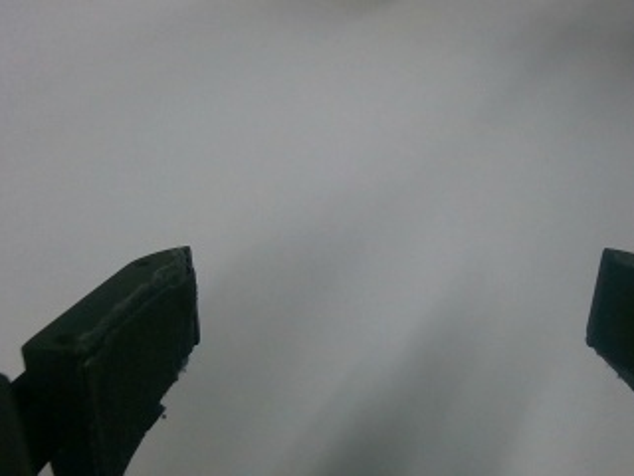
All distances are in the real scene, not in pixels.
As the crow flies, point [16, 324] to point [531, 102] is 0.276 m.
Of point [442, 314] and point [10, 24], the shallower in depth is point [442, 314].
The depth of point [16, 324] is 0.171 m.
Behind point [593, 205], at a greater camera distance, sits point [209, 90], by 0.049 m.
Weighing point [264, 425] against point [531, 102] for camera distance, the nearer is point [264, 425].
